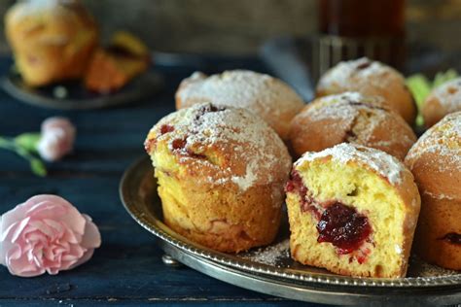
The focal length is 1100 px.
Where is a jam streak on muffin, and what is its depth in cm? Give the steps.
Position in the image: (334, 221)
Edge pixels: (289, 181), (369, 251)
Span in pixels = √((369 − 289)² + (251 − 181)²) = 106 px
True span ≈ 5.0 cm
Depth = focal length × true span ÷ span in pixels = 1100 × 5.0 ÷ 106 = 51.9 cm
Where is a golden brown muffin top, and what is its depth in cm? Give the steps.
Position in the image: (223, 146)
Edge pixels: (153, 128), (289, 163)
Span in pixels = √((289 − 153)² + (163 − 128)²) = 140 px
True span ≈ 6.9 cm
Depth = focal length × true span ÷ span in pixels = 1100 × 6.9 ÷ 140 = 54.2 cm
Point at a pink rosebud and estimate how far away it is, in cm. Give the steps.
Position in the image: (55, 138)
Edge pixels: (48, 160), (64, 118)
Span in pixels = √((64 − 48)² + (160 − 118)²) = 45 px
True span ≈ 3.0 cm
Depth = focal length × true span ÷ span in pixels = 1100 × 3.0 ÷ 45 = 73.3 cm
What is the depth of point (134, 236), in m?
0.587
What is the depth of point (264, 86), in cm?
60.6
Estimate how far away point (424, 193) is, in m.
0.524
